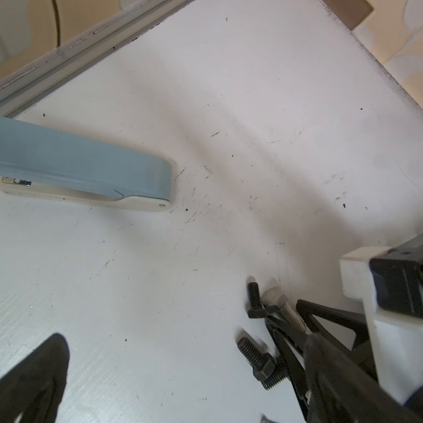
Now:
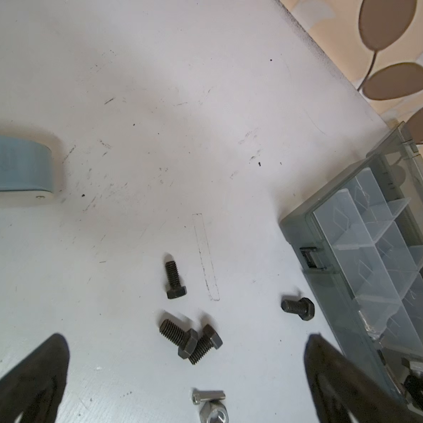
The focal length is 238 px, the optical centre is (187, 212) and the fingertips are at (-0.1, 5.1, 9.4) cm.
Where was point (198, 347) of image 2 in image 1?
[274, 372]
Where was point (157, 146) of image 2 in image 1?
[250, 176]
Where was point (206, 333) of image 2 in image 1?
[282, 361]
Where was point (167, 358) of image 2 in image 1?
[241, 376]
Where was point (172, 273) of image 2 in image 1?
[254, 294]
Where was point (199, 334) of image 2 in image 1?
[275, 360]
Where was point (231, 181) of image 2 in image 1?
[314, 217]
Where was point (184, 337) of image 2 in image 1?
[261, 358]
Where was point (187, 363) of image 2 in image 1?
[260, 386]
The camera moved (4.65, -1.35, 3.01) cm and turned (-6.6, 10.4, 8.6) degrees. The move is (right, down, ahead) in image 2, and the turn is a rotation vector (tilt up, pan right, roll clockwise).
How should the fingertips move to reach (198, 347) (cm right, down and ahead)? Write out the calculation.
Match in image 1: (274, 372)
Lens distortion: small
Without the rotation = (274, 372) rotated by (6.6, -10.4, -8.6) degrees = (242, 318)
Disparity in x = 242 - 198 = 44 px
Pixels from centre = 242 - 187 = 55 px
Depth = (focal length * move right - pixels from centre * move ahead) / disparity = (238 * 4.65 - 55 * 3.01) / 44 = (1106.7 - 165.55) / 44 = 941.15 / 44 = 21.4 cm
Right of the camera ~ 1.0 cm
Down from the camera ~ 11.3 cm
From the fingertips = (right, down, depth) - fingertips = (1.0, 11.3, 21.4) - (-0.1, 5.1, 9.4) = (1.1, 6.2, 12.0) cm
Between the fingers? no
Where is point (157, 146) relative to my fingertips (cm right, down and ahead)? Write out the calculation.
Match in image 1: (250, 176)
Lens distortion: small
Without the rotation = (250, 176) rotated by (6.6, -10.4, -8.6) degrees = (199, 143)
Disparity in x = 199 - 157 = 42 px
Pixels from centre = 199 - 187 = 12 px
Depth = (focal length * move right - pixels from centre * move ahead) / disparity = (238 * 4.65 - 12 * 3.01) / 42 = (1106.7 - 36.12) / 42 = 1070.58 / 42 = 25.5 cm
Right of the camera ~ -3.2 cm
Down from the camera ~ -6.7 cm
From the fingertips = (right, down, depth) - fingertips = (-3.2, -6.7, 25.5) - (-0.1, 5.1, 9.4) = (-3.1, -11.8, 16.1) cm
Between the fingers? no
